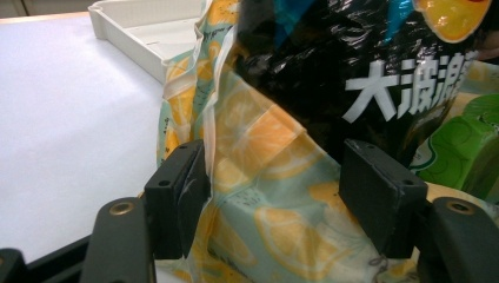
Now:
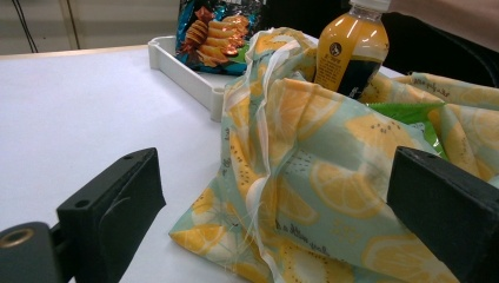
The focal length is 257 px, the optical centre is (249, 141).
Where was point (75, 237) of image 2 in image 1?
on the gripper
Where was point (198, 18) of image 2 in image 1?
out of view
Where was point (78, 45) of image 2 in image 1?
[26, 12]
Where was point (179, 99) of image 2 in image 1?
[129, 74]
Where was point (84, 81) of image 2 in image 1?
[12, 57]
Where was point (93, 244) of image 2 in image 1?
on the gripper
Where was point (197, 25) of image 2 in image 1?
out of view
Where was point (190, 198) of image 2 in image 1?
[136, 187]
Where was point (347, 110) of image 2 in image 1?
moved
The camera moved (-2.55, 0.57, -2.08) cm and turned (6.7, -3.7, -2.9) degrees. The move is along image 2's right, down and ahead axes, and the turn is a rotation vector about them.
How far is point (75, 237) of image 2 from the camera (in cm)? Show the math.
Match in image 1: it moves with the camera, so can't triangulate
Depth ≈ 5.8 cm
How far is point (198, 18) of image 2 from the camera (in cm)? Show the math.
Match in image 1: out of view, so can't triangulate
Depth ≈ 36.5 cm
